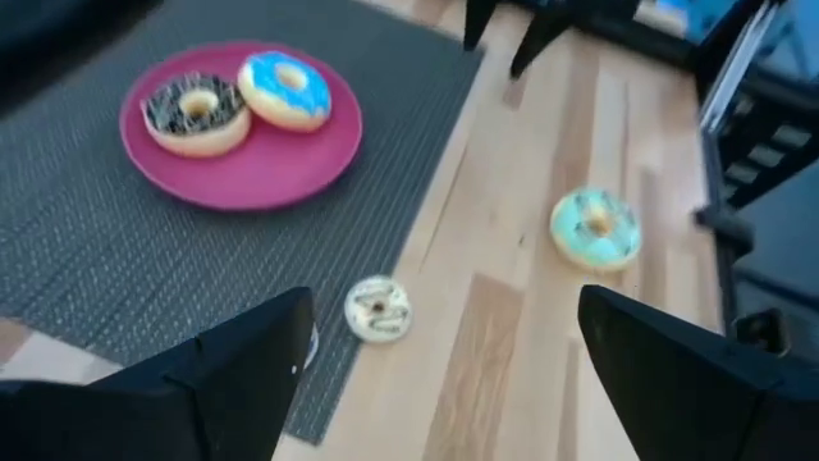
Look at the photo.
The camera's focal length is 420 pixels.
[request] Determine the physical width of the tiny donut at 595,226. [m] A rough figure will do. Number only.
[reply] 0.08
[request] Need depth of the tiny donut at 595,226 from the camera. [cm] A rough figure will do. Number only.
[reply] 37
